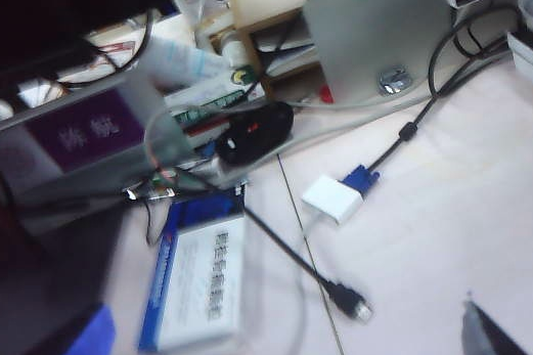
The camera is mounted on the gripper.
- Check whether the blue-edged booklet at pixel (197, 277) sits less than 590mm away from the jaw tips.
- Yes.
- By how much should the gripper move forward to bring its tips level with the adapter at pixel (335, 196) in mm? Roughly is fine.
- About 346mm.
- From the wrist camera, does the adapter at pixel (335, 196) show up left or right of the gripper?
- Right.
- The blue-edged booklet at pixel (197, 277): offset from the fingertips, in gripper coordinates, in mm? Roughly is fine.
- Left 122mm, down 271mm and forward 267mm.
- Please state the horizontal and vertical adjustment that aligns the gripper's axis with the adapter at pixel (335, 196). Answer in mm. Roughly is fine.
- Right 14mm and down 230mm.
